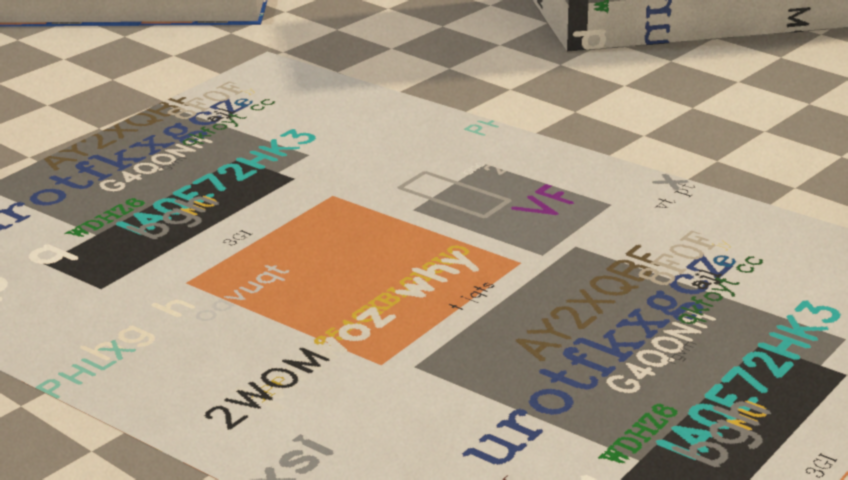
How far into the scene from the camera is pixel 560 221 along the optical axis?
0.52 meters

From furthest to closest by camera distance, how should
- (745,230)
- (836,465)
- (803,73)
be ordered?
(803,73) → (745,230) → (836,465)

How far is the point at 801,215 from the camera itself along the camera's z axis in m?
0.52

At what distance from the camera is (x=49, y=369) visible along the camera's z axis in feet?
1.48

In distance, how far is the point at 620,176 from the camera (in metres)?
0.55

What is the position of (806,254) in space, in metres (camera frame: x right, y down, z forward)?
(0.117, 0.004, 0.499)

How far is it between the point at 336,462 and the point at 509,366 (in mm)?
62

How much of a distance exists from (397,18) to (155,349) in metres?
0.25

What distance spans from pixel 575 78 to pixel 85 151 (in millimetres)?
184

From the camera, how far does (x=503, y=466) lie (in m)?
0.41

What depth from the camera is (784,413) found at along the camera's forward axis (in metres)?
0.43

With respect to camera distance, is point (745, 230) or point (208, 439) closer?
point (208, 439)

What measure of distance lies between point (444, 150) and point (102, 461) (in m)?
0.20

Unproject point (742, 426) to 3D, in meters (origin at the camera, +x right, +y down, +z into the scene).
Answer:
(0.082, 0.048, 0.423)

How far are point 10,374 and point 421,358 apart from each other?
11.3 cm

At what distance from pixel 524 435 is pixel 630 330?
0.06 meters

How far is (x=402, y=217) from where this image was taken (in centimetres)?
52.3

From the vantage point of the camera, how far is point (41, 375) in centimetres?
44.7

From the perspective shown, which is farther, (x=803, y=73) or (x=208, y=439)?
(x=803, y=73)

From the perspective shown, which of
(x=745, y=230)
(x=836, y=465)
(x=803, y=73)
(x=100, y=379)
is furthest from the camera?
(x=803, y=73)

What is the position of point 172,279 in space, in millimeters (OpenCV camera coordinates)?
(-76, 12, 491)

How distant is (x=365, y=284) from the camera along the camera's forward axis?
1.598 ft
